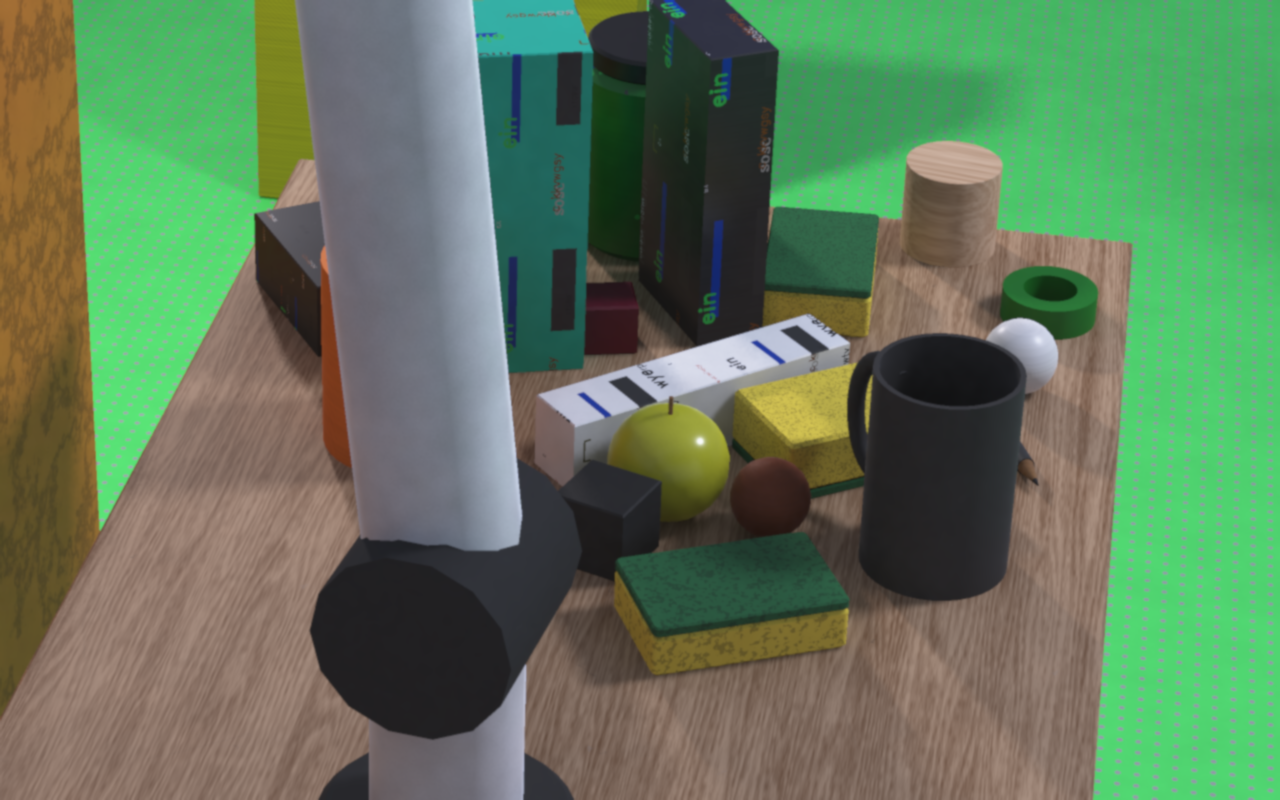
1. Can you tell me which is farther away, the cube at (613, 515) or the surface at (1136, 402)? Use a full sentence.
When the cube at (613, 515) and the surface at (1136, 402) are compared by camera distance, the farther is the surface at (1136, 402).
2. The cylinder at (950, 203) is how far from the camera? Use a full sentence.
As far as I can tell, the cylinder at (950, 203) is 2.12 meters from the camera.
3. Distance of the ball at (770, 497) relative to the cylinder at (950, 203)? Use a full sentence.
A string stretched from the cylinder at (950, 203) to the ball at (770, 497) would measure 0.34 meters.
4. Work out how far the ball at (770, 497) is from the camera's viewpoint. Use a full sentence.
The ball at (770, 497) appears at a camera distance of 1.84 meters.
